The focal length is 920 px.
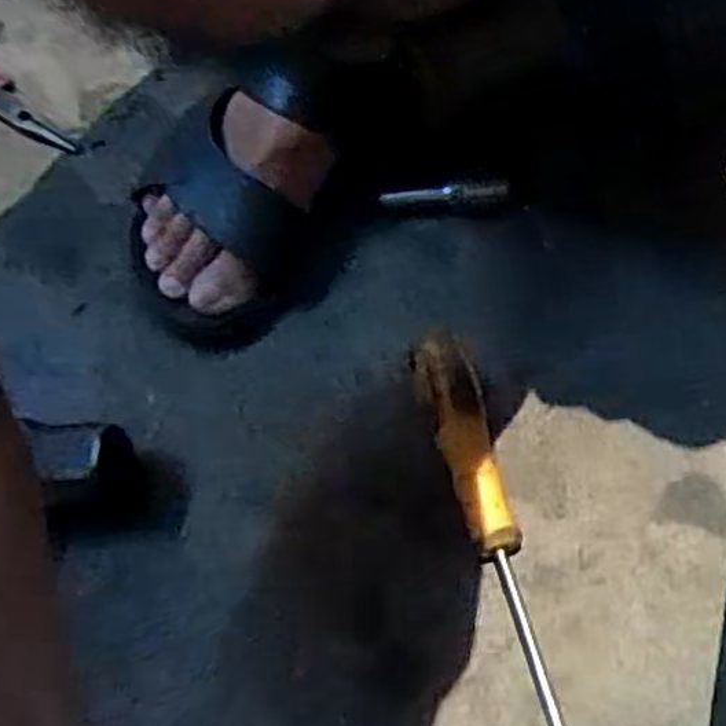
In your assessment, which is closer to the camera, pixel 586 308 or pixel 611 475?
pixel 611 475

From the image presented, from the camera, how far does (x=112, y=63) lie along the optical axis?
647 mm

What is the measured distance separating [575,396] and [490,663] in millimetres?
150

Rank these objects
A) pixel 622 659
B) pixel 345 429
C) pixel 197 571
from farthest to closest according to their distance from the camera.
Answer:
pixel 345 429, pixel 197 571, pixel 622 659

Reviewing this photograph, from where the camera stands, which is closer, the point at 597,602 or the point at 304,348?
the point at 597,602

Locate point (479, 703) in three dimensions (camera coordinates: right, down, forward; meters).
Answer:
(0.053, 0.154, 0.407)

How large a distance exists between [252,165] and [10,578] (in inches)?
13.43

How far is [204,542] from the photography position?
0.465 m

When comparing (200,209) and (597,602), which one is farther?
(200,209)

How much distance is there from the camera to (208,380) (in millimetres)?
520

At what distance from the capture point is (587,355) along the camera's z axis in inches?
19.67

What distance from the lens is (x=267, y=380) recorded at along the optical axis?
0.512 meters

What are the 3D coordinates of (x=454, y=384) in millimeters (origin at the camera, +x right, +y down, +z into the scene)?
(46, 11, 460)

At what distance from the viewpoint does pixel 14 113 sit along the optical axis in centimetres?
63.0

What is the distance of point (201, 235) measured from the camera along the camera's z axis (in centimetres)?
51.9

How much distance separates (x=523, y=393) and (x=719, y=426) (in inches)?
4.14

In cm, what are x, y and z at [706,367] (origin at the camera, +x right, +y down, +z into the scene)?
(18.8, 0.2, 48.7)

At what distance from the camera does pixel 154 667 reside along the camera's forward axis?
1.367ft

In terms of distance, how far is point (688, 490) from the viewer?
449mm

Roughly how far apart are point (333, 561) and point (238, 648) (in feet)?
0.215

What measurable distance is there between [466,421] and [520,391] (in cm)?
5.2

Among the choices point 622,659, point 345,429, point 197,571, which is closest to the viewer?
point 622,659

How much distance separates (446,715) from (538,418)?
159 millimetres
